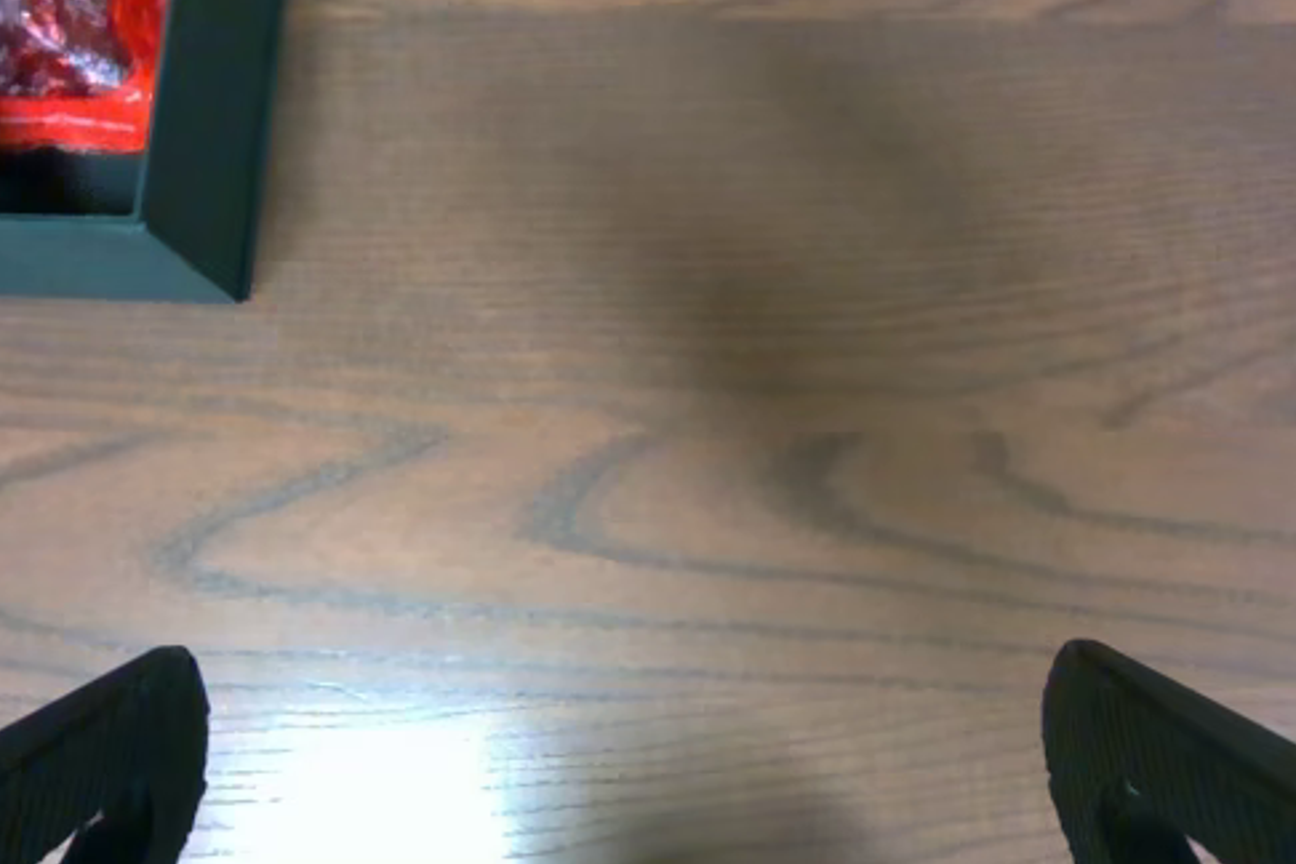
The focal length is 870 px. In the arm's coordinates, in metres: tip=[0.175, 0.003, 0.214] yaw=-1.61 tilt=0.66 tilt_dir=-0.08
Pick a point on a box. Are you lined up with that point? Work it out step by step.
Box: pixel (129, 228)
Going straight down, the gripper lands at: (594, 634)
Error right in the picture ≈ -0.137 m
Error up in the picture ≈ 0.116 m
Picture right, in the arm's axes = (cos(yaw), sin(yaw)) = (cos(-1.61), sin(-1.61)) = (-0.039, -0.999)
Picture up, in the arm's axes = (-sin(yaw), cos(yaw)) = (0.999, -0.039)
Move = error right × picture right + error up × picture up = -0.137 × (-0.039, -0.999) + 0.116 × (0.999, -0.039) = (0.121, 0.132) m
New position = tip + move = (0.175, 0.003) + (0.121, 0.132) = (0.296, 0.135) m
Length of the move = √(0.121² + 0.132²) = 0.179 m
Lined up (within 0.02 m)? 0.179 ≥ 0.02, so no
